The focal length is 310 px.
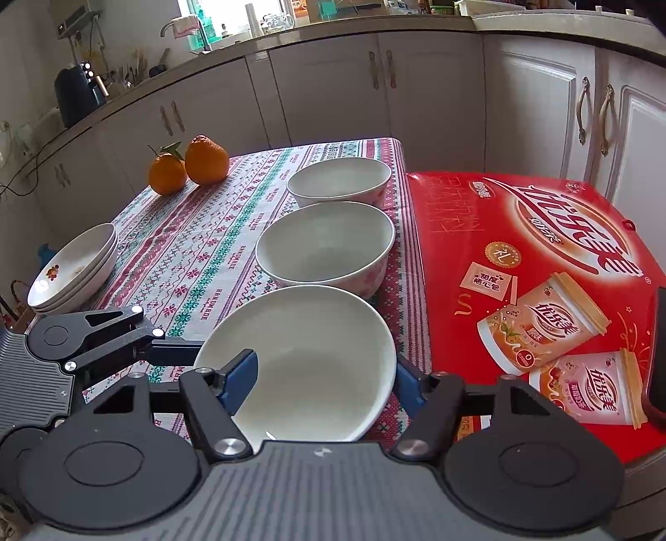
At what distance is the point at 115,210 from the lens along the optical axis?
4.437 feet

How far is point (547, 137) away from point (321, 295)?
0.77 m

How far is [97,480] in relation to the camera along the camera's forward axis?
36 millimetres

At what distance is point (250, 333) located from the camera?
0.17m

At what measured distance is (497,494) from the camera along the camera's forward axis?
39 millimetres

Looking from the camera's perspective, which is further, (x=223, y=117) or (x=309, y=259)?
(x=223, y=117)

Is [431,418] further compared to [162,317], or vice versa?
[162,317]

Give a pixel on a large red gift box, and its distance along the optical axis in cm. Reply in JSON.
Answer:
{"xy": [537, 271], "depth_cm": 25.1}

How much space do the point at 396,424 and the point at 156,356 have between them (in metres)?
0.15

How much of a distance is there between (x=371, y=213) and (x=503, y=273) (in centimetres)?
14.0

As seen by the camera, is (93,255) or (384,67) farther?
(384,67)

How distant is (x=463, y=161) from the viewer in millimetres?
1062

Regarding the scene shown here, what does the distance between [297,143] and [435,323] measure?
3.443ft

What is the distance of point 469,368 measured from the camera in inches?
8.01

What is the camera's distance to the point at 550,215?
0.995ft

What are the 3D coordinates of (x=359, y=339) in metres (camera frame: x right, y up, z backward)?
(0.018, -0.027, -0.152)

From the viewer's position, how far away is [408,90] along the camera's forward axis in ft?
2.98

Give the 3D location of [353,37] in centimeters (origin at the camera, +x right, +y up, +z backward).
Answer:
(10.4, 83.0, -78.9)
